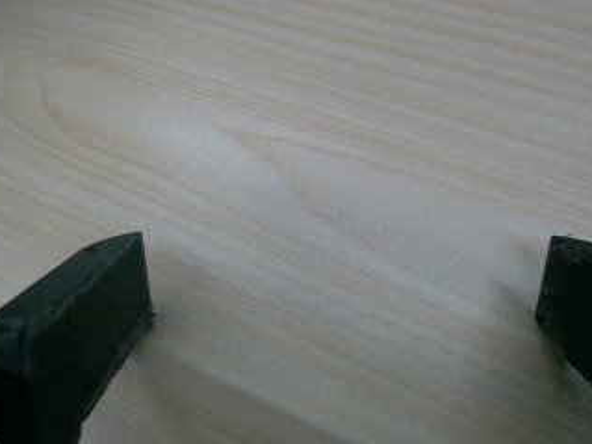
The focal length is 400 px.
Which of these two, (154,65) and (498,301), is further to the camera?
(154,65)

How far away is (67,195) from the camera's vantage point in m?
0.115

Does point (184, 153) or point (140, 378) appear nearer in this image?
point (140, 378)

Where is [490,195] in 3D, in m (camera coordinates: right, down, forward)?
(0.055, -0.007, 0.111)

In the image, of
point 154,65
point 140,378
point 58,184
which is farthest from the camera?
point 154,65

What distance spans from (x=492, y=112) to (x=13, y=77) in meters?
0.158

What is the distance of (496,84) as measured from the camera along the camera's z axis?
5.12 inches

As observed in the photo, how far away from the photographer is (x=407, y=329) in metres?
0.095

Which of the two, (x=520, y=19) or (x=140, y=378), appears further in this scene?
(x=520, y=19)

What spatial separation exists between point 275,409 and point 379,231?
51 mm

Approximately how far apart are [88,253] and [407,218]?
0.251ft

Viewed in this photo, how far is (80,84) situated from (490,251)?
0.137 m

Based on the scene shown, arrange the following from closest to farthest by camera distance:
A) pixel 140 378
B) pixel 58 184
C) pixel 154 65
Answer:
pixel 140 378, pixel 58 184, pixel 154 65

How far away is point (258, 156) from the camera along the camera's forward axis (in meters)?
0.119

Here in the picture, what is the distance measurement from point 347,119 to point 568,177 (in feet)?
0.217

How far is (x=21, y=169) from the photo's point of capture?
0.392ft

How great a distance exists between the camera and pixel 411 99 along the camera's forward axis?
0.419 ft

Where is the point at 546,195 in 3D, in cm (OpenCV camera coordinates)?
(7.0, -0.7, 11.1)

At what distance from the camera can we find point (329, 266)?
0.338ft

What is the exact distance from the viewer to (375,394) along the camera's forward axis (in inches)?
3.50

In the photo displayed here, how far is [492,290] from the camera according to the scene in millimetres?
99

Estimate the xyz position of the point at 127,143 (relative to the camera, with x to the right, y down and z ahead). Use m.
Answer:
(-0.051, -0.024, 0.123)

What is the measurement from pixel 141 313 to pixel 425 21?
0.136 meters
